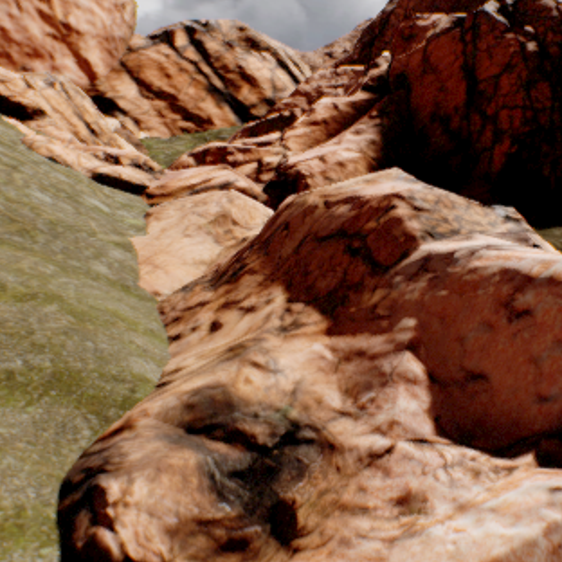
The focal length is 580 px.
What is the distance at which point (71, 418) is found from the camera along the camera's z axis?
426 inches

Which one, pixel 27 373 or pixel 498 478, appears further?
pixel 27 373

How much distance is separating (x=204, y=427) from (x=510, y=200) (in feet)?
71.1

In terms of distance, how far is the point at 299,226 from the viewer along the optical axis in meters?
15.4

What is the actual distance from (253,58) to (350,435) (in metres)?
51.8

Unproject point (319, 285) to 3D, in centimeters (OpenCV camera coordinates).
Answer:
(98, 7, 1339)

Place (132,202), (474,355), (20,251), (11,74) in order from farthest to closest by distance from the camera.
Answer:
(11,74)
(132,202)
(20,251)
(474,355)

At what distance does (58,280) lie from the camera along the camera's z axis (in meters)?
15.1

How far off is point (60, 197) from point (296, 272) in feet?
35.0

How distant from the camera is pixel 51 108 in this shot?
111 ft

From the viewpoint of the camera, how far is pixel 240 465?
9.90m

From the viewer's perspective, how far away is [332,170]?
27344 millimetres

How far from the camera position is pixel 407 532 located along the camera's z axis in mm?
8180

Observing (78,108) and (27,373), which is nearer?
(27,373)

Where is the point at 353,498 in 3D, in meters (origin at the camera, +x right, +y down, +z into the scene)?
(1.18, 3.29, 9.00)

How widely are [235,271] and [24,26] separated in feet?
124

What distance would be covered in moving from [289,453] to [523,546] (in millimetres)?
4024

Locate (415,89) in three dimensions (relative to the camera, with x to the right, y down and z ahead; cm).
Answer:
(805, -1143, 3263)

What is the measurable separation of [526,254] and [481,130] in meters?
21.0

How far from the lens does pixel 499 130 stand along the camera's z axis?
92.7 feet

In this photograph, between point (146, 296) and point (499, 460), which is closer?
point (499, 460)

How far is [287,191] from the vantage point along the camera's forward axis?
28107 millimetres

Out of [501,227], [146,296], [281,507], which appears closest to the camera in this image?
[281,507]
